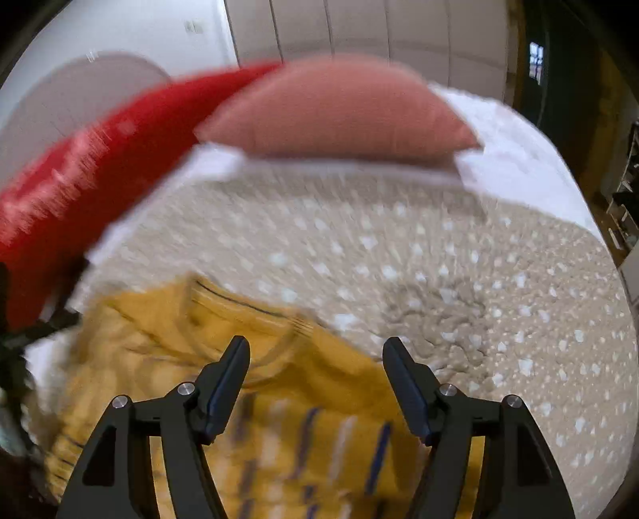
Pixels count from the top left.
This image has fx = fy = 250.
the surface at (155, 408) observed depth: 63 mm
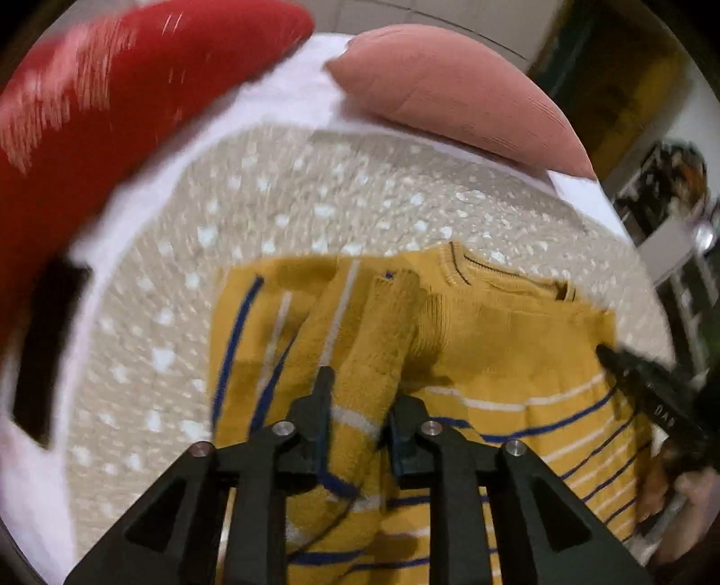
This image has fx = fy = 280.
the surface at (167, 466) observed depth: 111 mm
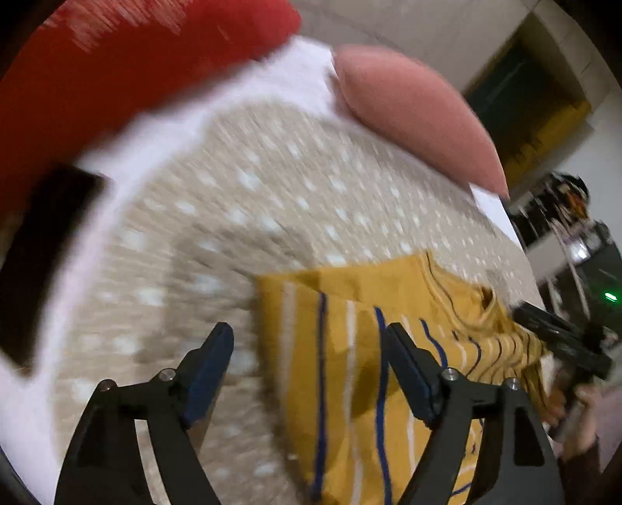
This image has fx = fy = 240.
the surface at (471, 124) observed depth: 304 mm
